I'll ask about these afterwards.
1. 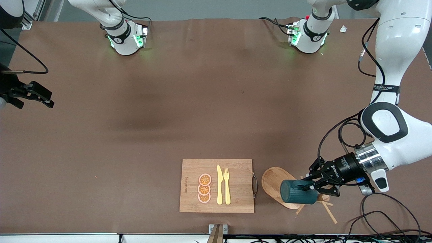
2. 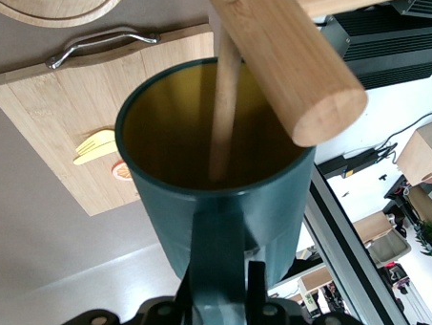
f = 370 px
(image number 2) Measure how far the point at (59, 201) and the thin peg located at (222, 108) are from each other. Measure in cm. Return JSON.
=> {"result_cm": 53}
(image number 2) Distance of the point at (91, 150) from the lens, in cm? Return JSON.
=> {"result_cm": 51}
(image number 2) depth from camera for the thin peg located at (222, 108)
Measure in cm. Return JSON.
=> {"result_cm": 15}
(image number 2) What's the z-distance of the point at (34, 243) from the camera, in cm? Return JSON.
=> {"result_cm": 69}
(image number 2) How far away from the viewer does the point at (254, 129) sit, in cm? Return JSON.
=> {"result_cm": 19}
